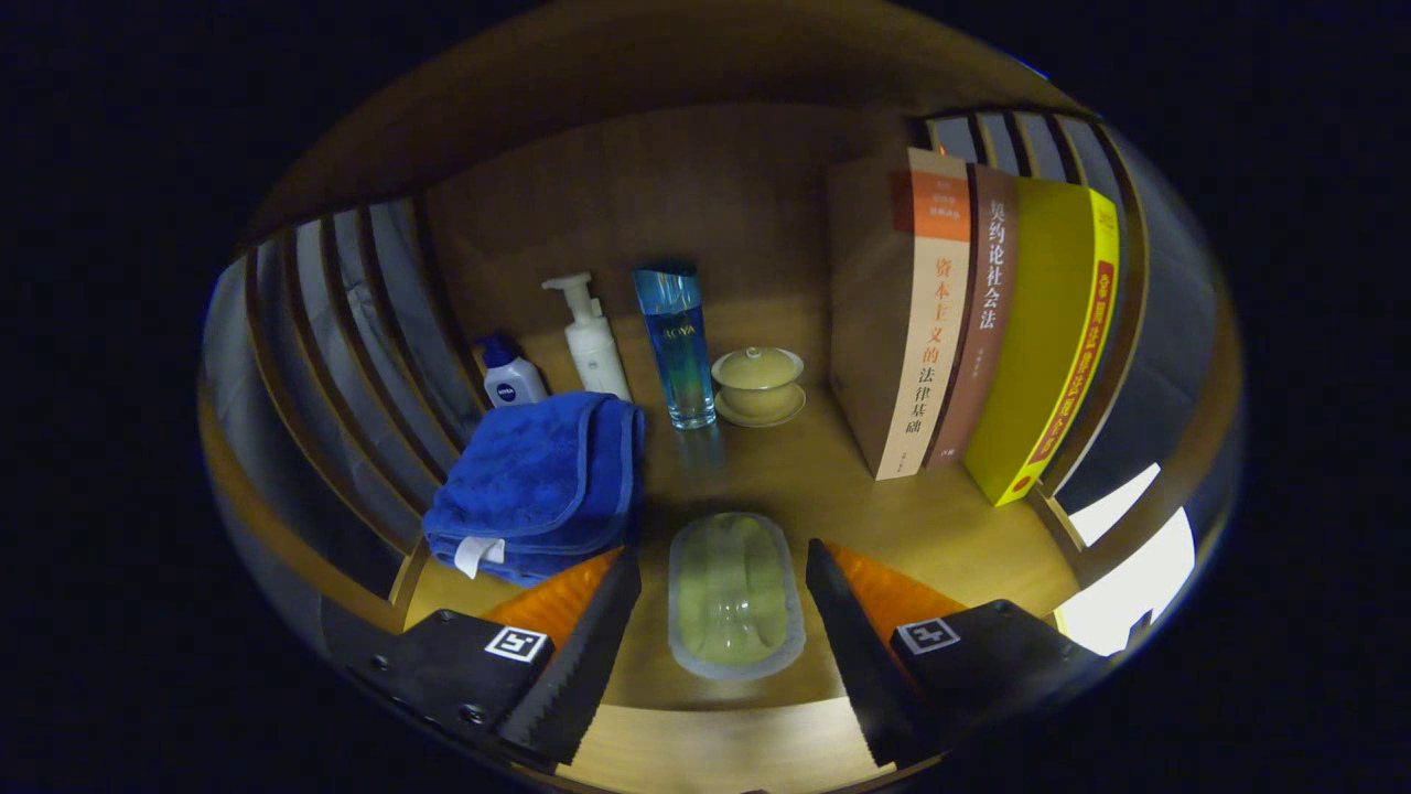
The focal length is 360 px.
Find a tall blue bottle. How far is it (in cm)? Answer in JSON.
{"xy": [679, 347], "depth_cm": 30.5}
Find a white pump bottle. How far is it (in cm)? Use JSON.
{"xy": [592, 342], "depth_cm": 32.0}
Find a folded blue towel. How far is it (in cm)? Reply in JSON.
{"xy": [540, 486], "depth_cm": 21.7}
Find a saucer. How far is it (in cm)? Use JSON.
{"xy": [762, 418], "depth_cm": 33.9}
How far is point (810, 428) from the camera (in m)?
0.343
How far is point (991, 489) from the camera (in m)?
0.223
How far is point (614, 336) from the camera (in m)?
0.356
